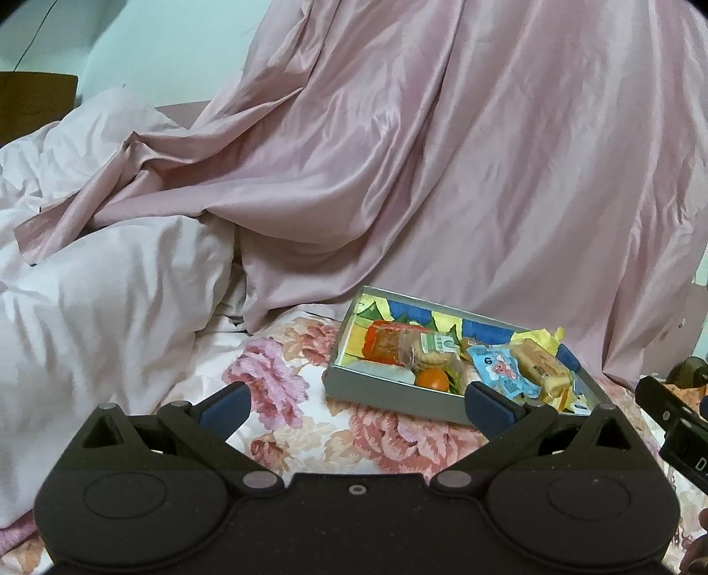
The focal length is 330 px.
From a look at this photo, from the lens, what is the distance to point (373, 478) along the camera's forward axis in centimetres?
6.0

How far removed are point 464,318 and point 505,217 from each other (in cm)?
20.9

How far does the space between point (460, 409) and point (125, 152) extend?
0.507 meters

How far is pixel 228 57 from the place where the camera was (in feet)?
1.903

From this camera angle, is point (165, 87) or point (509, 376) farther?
point (165, 87)

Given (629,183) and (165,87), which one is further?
(165,87)

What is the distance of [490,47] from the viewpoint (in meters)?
0.388

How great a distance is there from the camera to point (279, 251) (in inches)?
17.66

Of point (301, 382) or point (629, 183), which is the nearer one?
point (301, 382)

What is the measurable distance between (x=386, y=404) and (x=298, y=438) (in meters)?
0.105

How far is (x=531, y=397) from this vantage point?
300mm

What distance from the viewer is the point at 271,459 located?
0.293 metres

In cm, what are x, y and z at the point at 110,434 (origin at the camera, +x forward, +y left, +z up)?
(7.1, 7.3, -3.8)

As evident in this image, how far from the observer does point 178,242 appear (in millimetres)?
303

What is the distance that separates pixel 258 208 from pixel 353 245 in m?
0.200

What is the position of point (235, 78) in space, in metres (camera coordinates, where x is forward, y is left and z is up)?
(0.465, 0.220, 0.407)

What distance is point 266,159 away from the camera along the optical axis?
0.474 m

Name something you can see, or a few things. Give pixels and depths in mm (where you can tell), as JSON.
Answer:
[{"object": "green-labelled clear biscuit packet", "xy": [427, 350]}, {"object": "small round orange fruit", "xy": [432, 379], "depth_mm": 316}, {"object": "shallow grey cardboard snack tray", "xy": [390, 398], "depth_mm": 295}, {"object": "flowered bedspread", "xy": [275, 389], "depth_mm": 343}]
